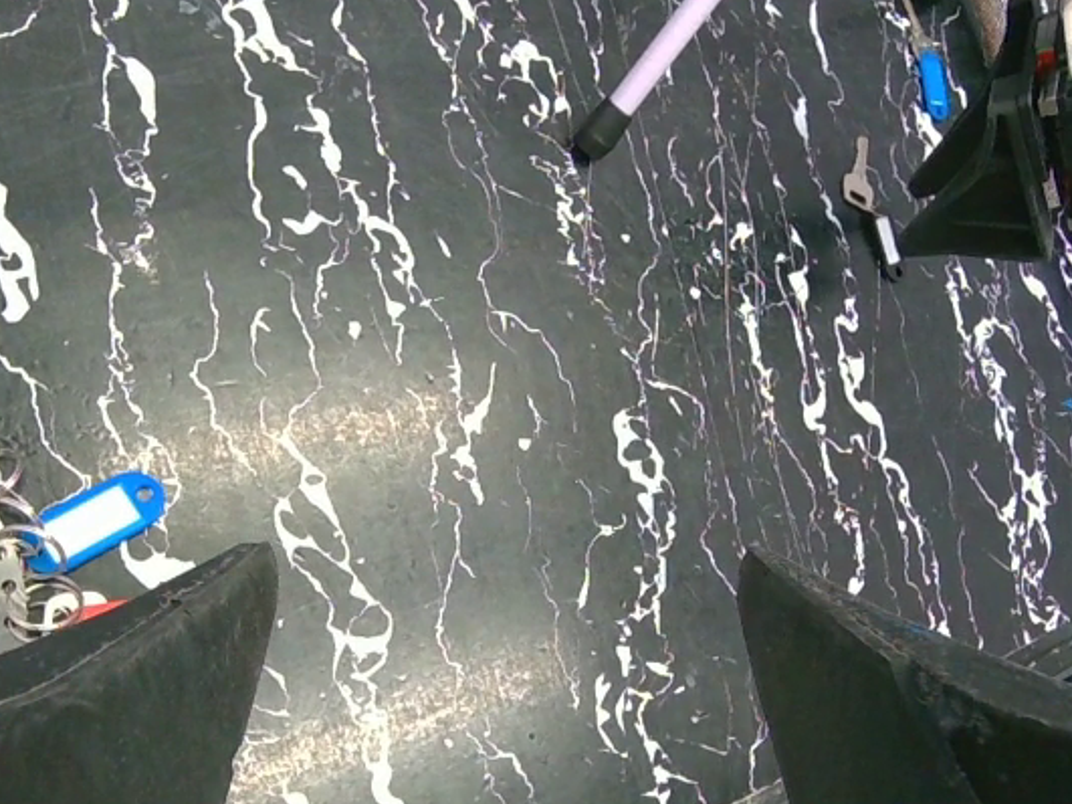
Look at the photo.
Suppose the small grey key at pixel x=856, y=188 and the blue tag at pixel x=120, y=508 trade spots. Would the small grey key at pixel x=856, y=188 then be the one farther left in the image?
yes

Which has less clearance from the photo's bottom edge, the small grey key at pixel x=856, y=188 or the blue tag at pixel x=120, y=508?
the blue tag

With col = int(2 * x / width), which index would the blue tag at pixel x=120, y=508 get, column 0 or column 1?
column 0

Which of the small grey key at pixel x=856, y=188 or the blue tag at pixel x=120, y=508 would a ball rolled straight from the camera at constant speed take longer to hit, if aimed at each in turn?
the small grey key

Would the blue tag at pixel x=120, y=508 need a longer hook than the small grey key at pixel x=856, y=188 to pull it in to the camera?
no

